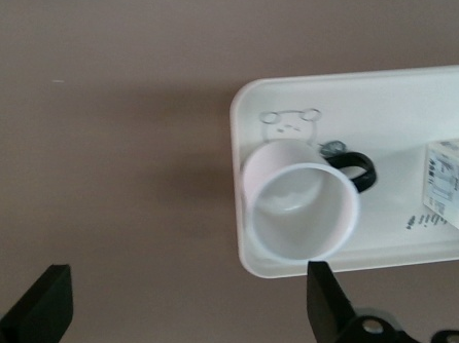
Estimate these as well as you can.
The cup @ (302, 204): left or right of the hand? The cup @ (302, 204)? right.
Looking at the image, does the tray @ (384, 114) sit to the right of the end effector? Yes
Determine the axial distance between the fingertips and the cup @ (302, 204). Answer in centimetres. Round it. 26 centimetres forward.
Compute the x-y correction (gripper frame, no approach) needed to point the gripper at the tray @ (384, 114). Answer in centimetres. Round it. Move 18 centimetres right and 5 centimetres up.
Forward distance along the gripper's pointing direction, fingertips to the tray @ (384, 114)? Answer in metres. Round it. Close to 0.25 metres.
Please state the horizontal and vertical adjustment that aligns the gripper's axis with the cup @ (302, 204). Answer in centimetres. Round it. Shift 10 centimetres right and 5 centimetres down.
